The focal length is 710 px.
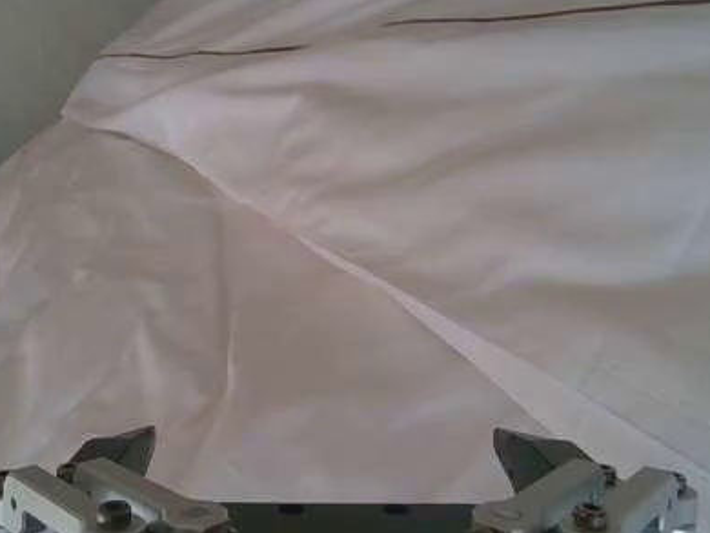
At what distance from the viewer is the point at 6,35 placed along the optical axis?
9.778 feet

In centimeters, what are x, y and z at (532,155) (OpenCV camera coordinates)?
(8.4, -5.3, 34.8)

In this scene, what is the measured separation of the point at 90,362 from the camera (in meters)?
0.57

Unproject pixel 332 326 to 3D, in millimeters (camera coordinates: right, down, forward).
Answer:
(-15, 38, 455)

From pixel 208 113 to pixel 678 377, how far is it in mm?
525

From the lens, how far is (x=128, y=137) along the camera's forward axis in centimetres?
102.3

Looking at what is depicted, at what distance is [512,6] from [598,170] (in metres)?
0.16

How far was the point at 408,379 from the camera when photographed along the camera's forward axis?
1.254 feet

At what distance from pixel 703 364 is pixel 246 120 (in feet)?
1.45

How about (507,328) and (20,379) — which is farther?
(20,379)

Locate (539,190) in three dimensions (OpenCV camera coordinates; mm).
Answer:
(84, -35, 335)

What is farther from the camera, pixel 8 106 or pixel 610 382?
pixel 8 106

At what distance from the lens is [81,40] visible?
3.14 meters

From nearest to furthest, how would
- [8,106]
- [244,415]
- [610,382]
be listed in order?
[610,382], [244,415], [8,106]

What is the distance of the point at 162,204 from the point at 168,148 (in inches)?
4.91

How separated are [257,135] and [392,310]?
22.4cm

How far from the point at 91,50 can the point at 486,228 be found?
10.567 feet

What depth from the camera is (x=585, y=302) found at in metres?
0.29

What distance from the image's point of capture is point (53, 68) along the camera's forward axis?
3110 mm

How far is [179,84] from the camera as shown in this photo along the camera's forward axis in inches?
28.82

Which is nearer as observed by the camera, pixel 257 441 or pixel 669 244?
pixel 669 244

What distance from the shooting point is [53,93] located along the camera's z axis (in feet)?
10.30

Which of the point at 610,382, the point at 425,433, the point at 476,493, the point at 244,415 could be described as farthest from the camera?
the point at 244,415
